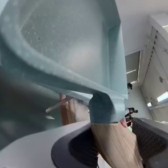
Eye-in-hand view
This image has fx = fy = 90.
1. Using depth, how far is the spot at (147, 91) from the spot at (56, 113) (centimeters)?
approximately 458 centimetres
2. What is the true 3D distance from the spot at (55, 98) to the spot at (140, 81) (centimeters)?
approximately 449 centimetres
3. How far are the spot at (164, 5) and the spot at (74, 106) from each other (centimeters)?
approximately 331 centimetres
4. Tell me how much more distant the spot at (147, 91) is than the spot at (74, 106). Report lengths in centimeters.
approximately 170 centimetres
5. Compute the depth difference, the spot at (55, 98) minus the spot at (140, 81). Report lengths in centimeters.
approximately -253 centimetres
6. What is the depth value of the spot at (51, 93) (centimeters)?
approximately 161 centimetres
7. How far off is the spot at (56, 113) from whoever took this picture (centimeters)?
approximately 143 centimetres
